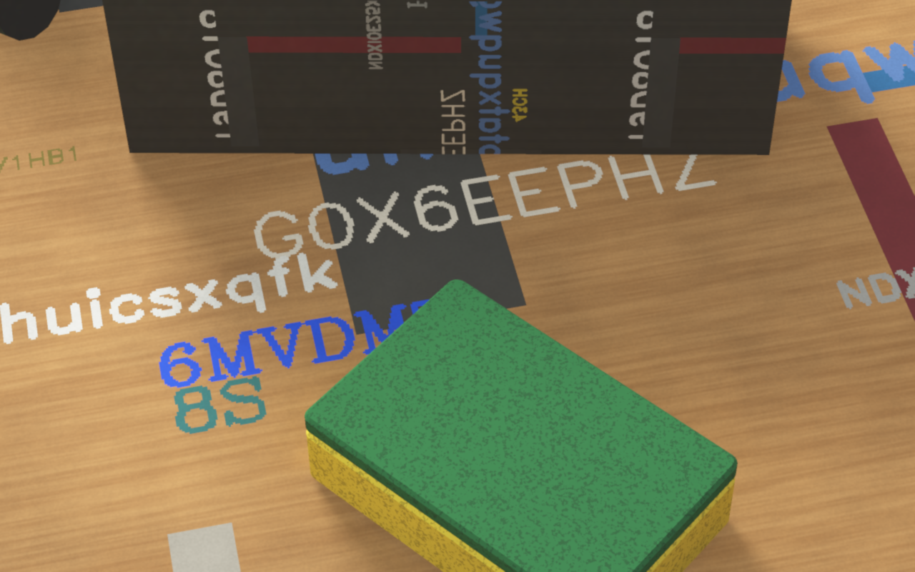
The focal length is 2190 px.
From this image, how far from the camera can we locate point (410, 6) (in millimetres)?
610

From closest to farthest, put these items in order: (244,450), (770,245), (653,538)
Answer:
(653,538), (244,450), (770,245)

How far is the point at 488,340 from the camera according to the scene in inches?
22.66

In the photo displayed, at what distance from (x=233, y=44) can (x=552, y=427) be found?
0.151 meters

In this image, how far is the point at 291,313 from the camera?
2.027 ft

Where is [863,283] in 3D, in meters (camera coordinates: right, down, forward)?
(0.115, -0.001, 0.623)

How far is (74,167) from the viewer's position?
2.148ft

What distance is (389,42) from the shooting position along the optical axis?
62.1 cm

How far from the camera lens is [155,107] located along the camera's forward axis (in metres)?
0.642

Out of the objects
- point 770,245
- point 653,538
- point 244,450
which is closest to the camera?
point 653,538

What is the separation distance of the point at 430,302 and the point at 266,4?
9.8 cm

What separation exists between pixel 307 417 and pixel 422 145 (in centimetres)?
12.3

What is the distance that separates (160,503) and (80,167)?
126mm

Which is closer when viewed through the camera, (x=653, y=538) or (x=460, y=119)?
(x=653, y=538)

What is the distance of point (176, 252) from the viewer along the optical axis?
63.3 cm

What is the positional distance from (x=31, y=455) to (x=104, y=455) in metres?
0.019

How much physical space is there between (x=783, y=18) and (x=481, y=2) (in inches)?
3.33

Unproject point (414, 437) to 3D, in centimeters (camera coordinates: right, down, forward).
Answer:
(-1.1, 3.8, 55.6)

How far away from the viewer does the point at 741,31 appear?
616 mm

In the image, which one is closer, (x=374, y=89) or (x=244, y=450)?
(x=244, y=450)

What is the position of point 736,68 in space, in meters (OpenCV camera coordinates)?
(0.080, -0.062, 0.627)

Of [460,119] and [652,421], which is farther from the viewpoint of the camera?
[460,119]

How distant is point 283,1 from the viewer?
1.998ft
